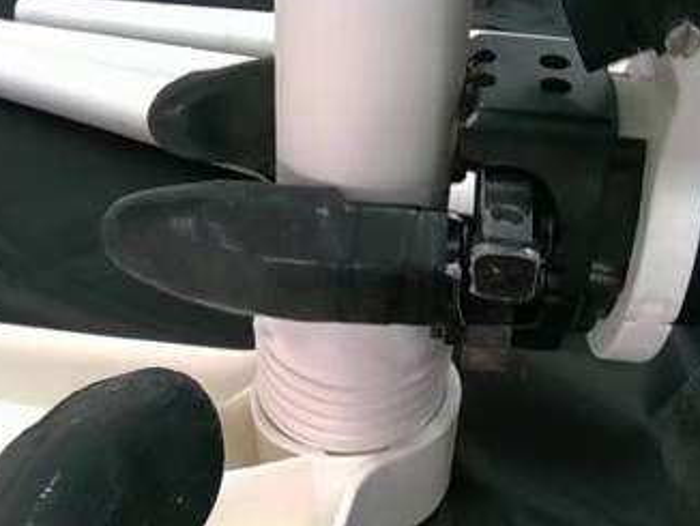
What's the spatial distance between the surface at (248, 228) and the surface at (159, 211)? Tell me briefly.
The distance is about 1.7 centimetres.

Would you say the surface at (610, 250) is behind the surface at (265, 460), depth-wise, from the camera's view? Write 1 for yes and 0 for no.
0

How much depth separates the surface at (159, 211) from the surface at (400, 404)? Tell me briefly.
3.6 centimetres.

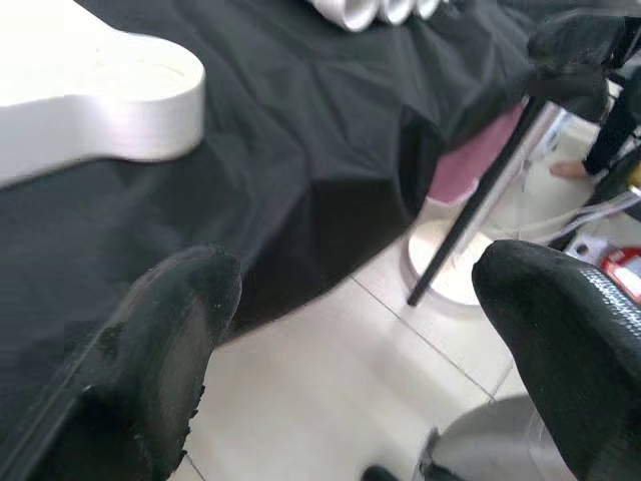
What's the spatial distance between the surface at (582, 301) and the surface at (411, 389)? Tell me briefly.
The distance is about 92.2 centimetres.

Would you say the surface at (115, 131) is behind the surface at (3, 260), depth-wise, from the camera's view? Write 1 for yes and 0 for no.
1

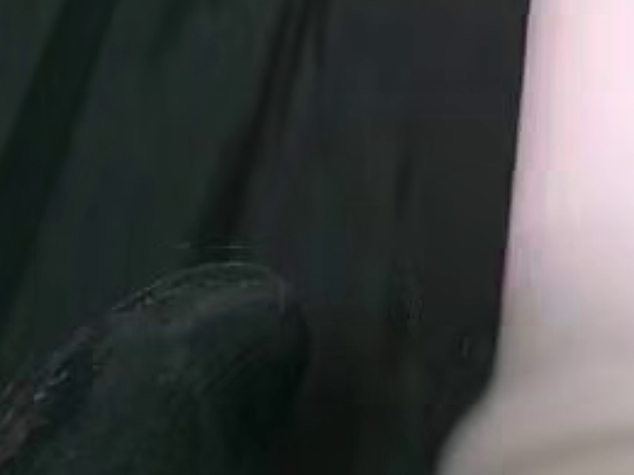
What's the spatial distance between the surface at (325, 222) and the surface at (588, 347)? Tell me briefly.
The distance is about 6.9 centimetres.

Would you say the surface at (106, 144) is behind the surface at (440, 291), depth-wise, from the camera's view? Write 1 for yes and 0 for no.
1

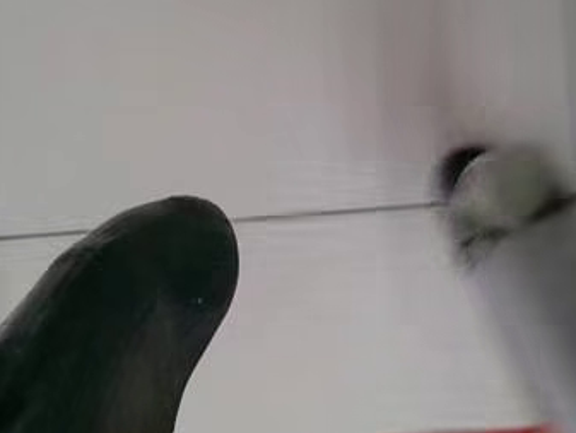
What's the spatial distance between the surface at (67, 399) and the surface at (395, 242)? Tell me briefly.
The distance is about 56.8 centimetres.

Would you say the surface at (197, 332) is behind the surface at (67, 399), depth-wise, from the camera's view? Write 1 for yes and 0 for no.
1

